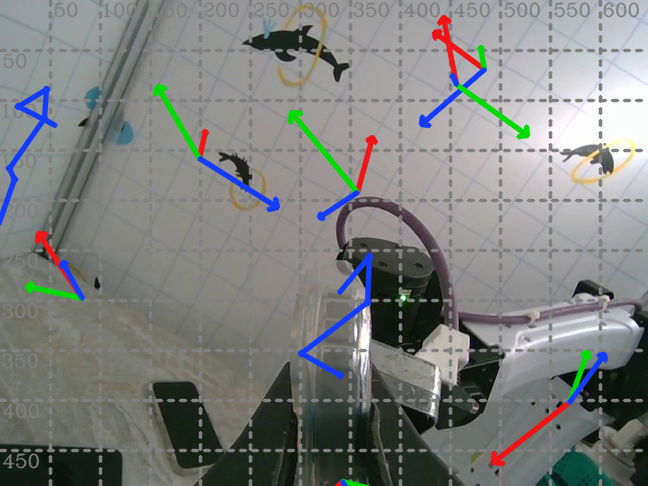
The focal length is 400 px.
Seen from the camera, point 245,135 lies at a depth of 0.72 m.
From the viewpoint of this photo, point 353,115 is 0.71 m away.
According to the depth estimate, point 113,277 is 0.79 m from the camera.
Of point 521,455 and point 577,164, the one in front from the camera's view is point 521,455.
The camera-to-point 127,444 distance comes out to 0.48 m.
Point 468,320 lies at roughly 0.34 m from the camera.
